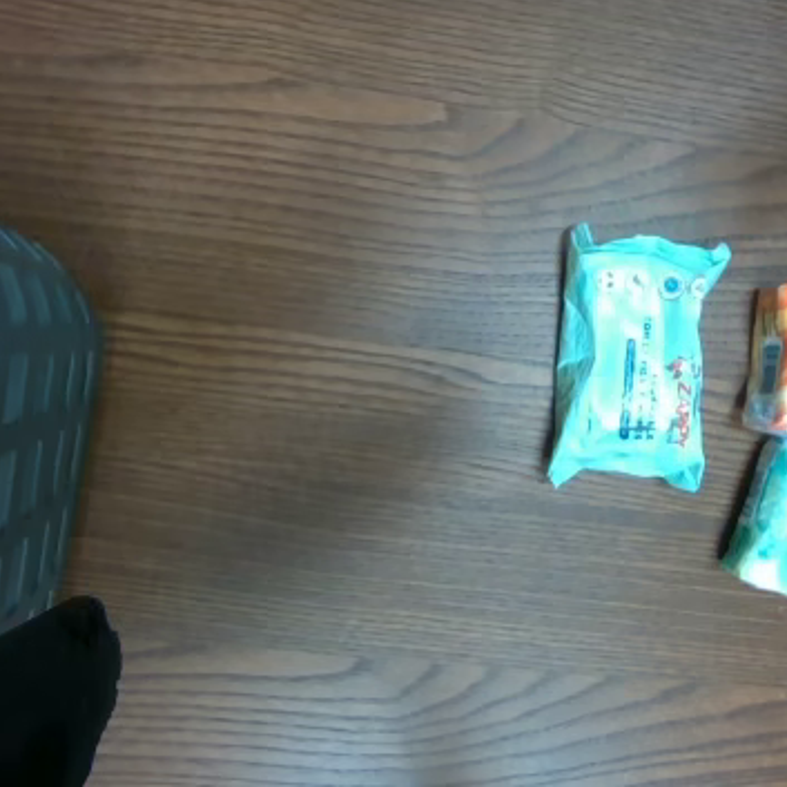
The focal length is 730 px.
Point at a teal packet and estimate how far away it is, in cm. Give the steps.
Pixel: (643, 277)
Opposite edges: (621, 470), (651, 238)
Span in the image = √((651 − 621)² + (470 − 238)²) = 234 px
True span ≈ 11.5 cm
Depth = focal length × true span ÷ span in the image = 730 × 11.5 ÷ 234 = 35.9 cm
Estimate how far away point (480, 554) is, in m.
0.377
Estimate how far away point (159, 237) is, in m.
0.350
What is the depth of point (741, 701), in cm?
39.8
